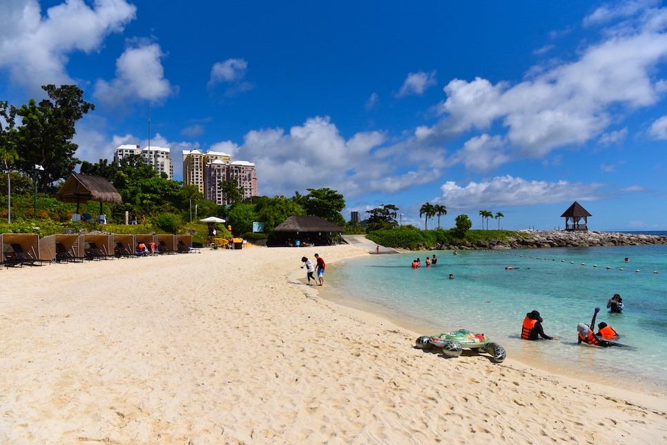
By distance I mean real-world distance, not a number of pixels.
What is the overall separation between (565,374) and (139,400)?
6263 millimetres

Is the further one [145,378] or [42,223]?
[42,223]

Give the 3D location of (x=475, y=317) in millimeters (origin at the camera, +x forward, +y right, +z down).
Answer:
(10141, 3935, 2642)

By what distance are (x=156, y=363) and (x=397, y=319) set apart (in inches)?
247

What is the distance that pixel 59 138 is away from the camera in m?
32.0

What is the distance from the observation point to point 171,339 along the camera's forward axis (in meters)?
5.92

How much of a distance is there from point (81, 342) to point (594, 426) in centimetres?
669

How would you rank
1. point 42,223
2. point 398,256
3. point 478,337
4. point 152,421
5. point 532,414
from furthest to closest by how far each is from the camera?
point 398,256 > point 42,223 > point 478,337 > point 532,414 > point 152,421

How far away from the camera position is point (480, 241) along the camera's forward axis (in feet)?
176

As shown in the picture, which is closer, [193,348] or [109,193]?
[193,348]

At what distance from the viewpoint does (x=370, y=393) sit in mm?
4230

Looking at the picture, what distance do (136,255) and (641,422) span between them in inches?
898

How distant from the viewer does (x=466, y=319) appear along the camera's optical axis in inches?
389

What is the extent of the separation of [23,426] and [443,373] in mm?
4679

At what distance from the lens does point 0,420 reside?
3.12 m

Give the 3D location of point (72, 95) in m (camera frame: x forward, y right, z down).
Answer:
(36.56, -26.13, -12.70)

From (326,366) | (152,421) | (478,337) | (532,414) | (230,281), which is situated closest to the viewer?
(152,421)

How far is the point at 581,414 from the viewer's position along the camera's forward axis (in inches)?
163

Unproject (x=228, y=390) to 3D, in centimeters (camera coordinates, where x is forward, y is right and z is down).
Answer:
(411, -118, 189)

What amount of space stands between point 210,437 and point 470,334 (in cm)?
491

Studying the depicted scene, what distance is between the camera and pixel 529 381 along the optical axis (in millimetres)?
5219

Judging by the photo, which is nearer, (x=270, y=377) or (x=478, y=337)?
(x=270, y=377)

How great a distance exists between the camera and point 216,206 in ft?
159
